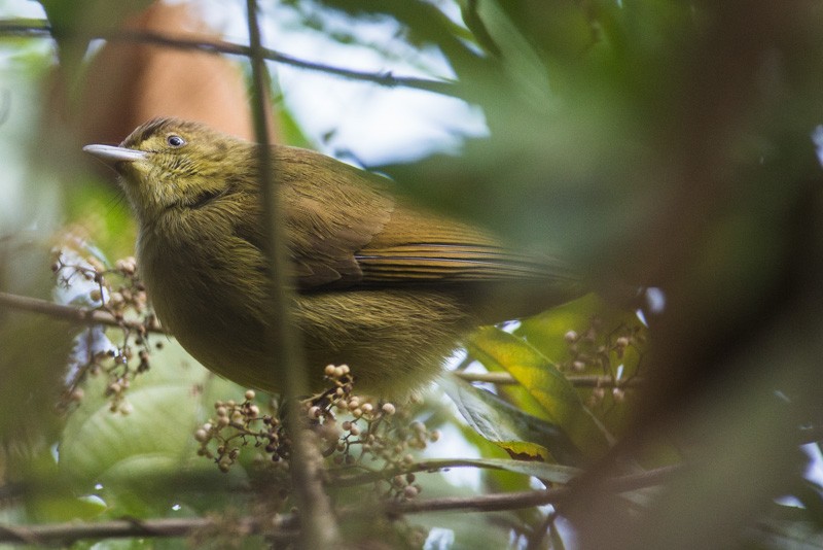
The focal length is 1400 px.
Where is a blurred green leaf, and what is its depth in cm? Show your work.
Location: (147, 439)
Edge pixels: (79, 488), (229, 383)
Apparent size = √((229 - 79)² + (488 - 383)²) = 183 px
Real size ≈ 4.7 cm
Distance = focal length × real size / apparent size = 1400 × 4.7 / 183 = 36.0 cm
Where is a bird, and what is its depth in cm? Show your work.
Location: (334, 262)
Edge pixels: (87, 150), (581, 295)
Apparent size = √((581 - 87)² + (295 - 150)²) = 515 px
Real size ≈ 14.4 cm
Distance = focal length × real size / apparent size = 1400 × 14.4 / 515 = 39.1 cm
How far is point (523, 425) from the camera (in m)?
0.35
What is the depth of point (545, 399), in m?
0.35
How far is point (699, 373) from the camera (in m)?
0.17
